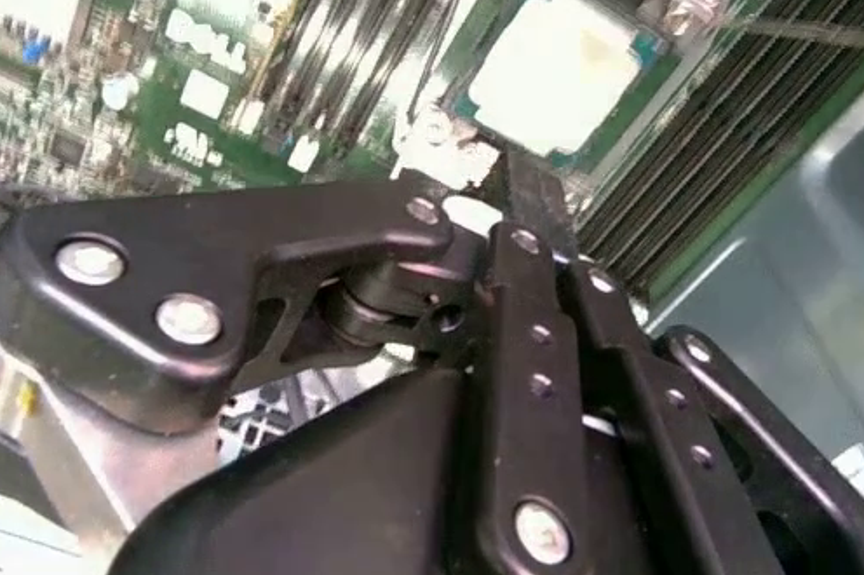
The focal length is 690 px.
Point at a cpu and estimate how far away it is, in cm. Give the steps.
Position in the image: (554, 70)
Opposite edges: (515, 139), (600, 3)
Size in pixels = √((600 − 515)² + (139 − 3)²) = 160 px
Actual size ≈ 5.0 cm
Distance = focal length × actual size ÷ size in pixels = 690 × 5.0 ÷ 160 = 21.6 cm
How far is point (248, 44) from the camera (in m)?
0.222
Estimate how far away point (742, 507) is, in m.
0.079
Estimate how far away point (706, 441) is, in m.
0.088
